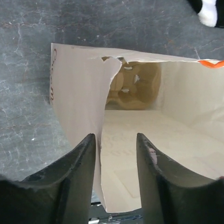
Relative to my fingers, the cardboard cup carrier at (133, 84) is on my right.
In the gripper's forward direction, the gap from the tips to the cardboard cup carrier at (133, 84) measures 223 mm.
